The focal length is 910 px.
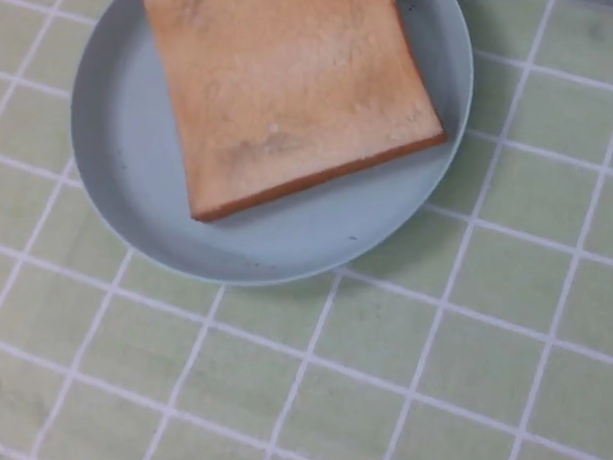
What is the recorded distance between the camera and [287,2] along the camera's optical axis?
41.2cm

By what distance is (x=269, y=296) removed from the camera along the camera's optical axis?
1.365 ft

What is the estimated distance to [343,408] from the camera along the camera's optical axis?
0.39 m

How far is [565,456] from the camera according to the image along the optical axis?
35.8 cm

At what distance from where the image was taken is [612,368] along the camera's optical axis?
1.194ft

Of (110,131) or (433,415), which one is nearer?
(433,415)

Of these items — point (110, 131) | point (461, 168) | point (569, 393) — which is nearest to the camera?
point (569, 393)

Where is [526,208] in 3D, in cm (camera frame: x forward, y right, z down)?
(39.7, 9.7, -1.0)

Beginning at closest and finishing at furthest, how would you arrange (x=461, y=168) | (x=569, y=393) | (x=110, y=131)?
1. (x=569, y=393)
2. (x=461, y=168)
3. (x=110, y=131)

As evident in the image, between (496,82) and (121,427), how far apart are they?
228mm

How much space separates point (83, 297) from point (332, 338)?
119 mm

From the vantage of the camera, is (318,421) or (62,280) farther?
(62,280)

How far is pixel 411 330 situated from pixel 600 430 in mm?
90

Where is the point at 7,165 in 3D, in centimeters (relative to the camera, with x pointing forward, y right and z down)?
(47.6, -14.3, -3.2)

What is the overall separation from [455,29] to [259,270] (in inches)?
5.66

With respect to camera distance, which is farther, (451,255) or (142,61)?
(142,61)

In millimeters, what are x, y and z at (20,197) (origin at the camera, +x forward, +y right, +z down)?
(468, -135, -16)

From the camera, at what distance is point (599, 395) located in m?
0.36

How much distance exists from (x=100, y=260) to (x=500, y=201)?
0.19m

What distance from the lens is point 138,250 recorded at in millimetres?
419

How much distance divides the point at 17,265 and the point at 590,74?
28.2cm

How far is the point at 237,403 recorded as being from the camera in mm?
404

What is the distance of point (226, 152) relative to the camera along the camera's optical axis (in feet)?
1.32
